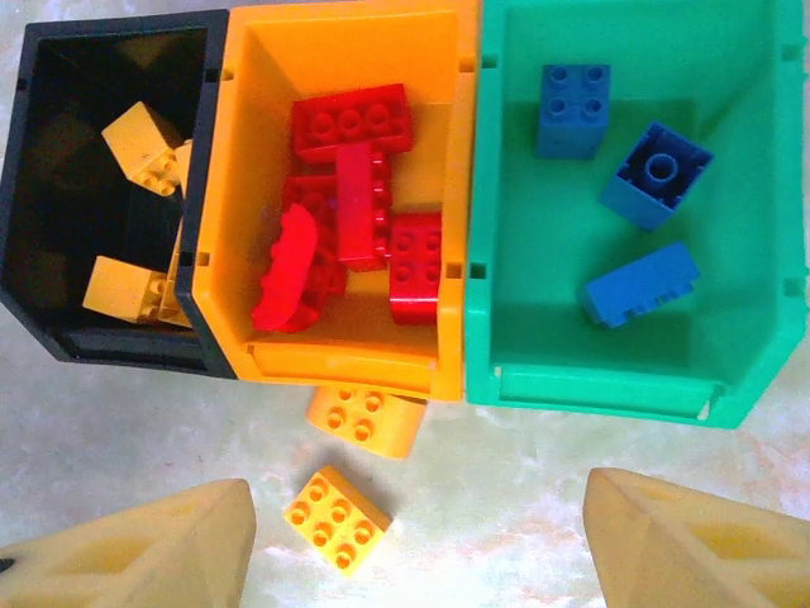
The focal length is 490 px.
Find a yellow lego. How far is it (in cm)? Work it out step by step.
Position in the image: (333, 516)
Edge pixels: (303, 489), (371, 550)
Apparent size = √((371 − 303)² + (550 − 489)²) = 91 px
Physical size ≈ 4.7 cm
Depth = focal length × physical size / apparent size = 490 × 4.7 / 91 = 25.3 cm
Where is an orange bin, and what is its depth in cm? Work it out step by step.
Position in the image: (294, 51)
Edge pixels: (207, 188), (468, 200)
Apparent size = √((468 − 207)² + (200 − 188)²) = 261 px
Physical size ≈ 11.9 cm
Depth = focal length × physical size / apparent size = 490 × 11.9 / 261 = 22.3 cm
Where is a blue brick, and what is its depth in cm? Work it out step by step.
Position in the image: (648, 189)
Edge pixels: (626, 217), (683, 138)
Apparent size = √((683 − 626)² + (217 − 138)²) = 97 px
Physical size ≈ 4.4 cm
Depth = focal length × physical size / apparent size = 490 × 4.4 / 97 = 22.2 cm
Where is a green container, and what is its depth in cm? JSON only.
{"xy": [710, 69], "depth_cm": 22.9}
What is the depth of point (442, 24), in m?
0.219
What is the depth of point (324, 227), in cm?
25.7
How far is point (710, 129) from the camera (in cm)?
23.8
